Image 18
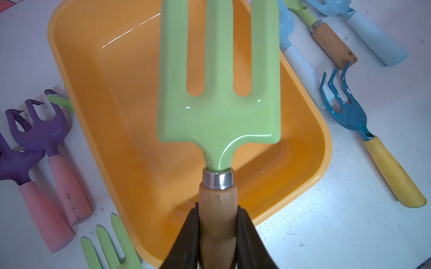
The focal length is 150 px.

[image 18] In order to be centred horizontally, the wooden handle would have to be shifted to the left.
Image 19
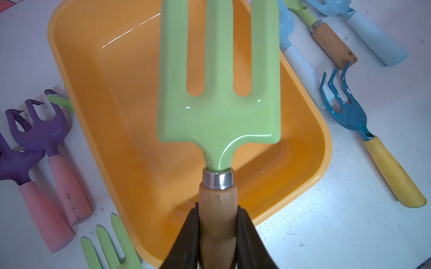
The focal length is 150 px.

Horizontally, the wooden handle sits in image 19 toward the right.
